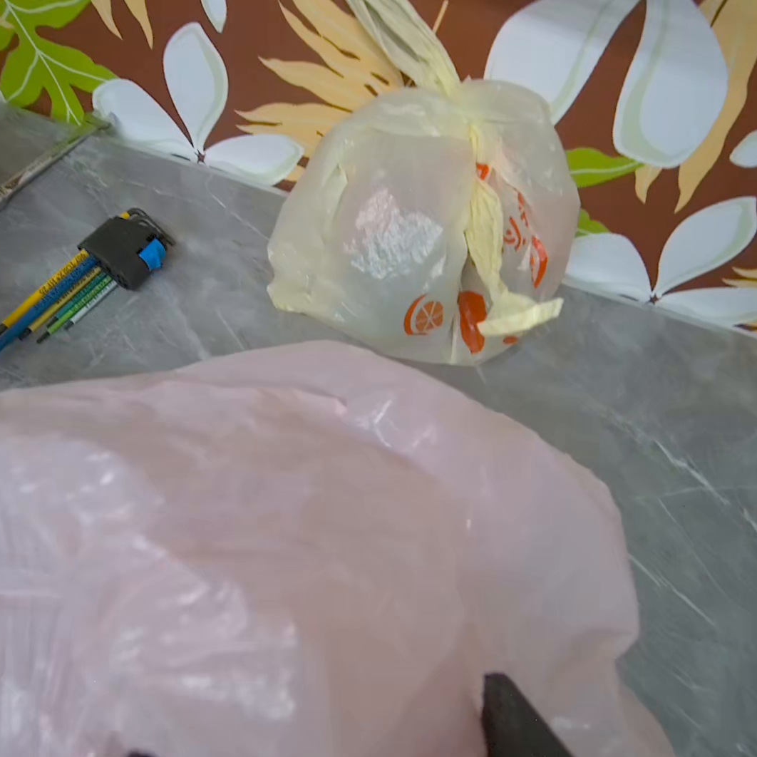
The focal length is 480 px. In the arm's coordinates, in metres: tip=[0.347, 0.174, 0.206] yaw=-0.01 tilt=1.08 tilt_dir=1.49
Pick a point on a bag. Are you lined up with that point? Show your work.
Bag: pixel (427, 221)
Where the gripper would land if lowered straight down: (299, 753)
Offset right in the image ≈ 0.059 m
Offset up in the image ≈ 0.263 m
Image right, in the arm's axes = (cos(yaw), sin(yaw)) = (cos(-0.01), sin(-0.01)) = (1.000, -0.010)
Image up, in the arm's axes = (-sin(yaw), cos(yaw)) = (0.010, 1.000)
Move = offset right × image right + offset up × image up = 0.059 × (1.000, -0.010) + 0.263 × (0.010, 1.000) = (0.062, 0.262) m
New position = tip + move = (0.347, 0.174) + (0.062, 0.262) = (0.409, 0.436) m
Distance to move = √(0.062² + 0.262²) = 0.269 m
Lined up (within 0.02 m)? 0.269 ≥ 0.02, so no
